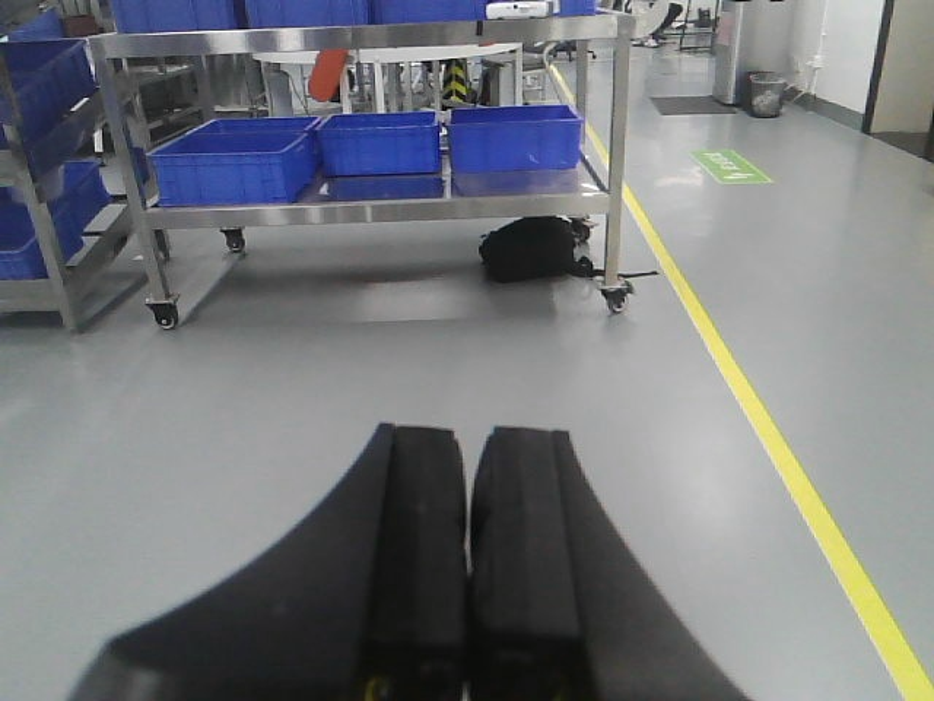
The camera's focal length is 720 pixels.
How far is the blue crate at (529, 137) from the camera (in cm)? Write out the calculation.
Physical span ≈ 42.7 cm
Edge pixels: (450, 141), (580, 135)
Apparent span = √((580 - 450)² + (141 - 135)²) = 130 px
Depth = focal length · physical span / apparent span = 720 · 42.7 / 130 = 236.5 cm
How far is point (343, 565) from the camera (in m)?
0.082
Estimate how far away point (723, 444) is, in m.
1.648
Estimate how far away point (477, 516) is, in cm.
9.8
